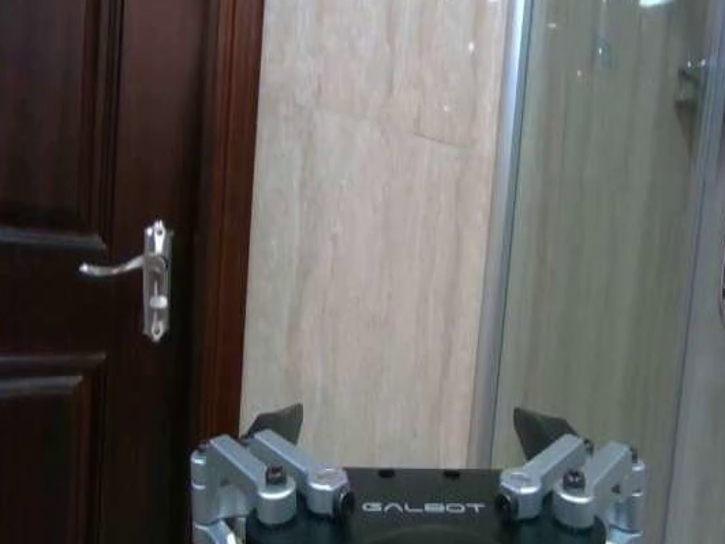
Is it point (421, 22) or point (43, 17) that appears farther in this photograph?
point (421, 22)

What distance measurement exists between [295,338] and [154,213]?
27.2 cm

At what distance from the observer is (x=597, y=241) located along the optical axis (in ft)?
2.373

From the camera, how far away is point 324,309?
76.3 cm

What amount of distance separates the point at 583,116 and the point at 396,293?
0.410 meters

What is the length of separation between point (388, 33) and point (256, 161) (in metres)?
0.296

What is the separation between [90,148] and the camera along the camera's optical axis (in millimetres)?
696

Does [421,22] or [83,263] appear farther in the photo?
[421,22]

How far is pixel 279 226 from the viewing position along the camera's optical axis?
2.379 ft

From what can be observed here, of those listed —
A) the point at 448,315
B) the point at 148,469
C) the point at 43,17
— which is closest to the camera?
the point at 43,17

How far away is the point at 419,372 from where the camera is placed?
852 mm

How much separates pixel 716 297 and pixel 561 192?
28.9 centimetres

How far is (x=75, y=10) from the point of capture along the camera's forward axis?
67.4 centimetres

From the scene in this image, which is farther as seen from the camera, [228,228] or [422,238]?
[422,238]

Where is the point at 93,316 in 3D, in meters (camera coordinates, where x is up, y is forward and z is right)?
(-0.052, 0.715, -0.419)

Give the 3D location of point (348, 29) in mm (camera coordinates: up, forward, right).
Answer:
(310, 756, -21)

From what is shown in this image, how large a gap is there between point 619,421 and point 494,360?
0.258 meters

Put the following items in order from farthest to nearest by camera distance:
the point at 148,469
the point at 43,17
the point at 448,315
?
the point at 448,315, the point at 148,469, the point at 43,17

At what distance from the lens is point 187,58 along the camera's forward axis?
73.4 centimetres

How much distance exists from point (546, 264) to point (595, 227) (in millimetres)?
106

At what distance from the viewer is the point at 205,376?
67.9 cm

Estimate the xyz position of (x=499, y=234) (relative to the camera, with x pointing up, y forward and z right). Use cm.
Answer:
(5.8, 89.1, 28.2)

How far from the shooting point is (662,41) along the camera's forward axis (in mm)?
650
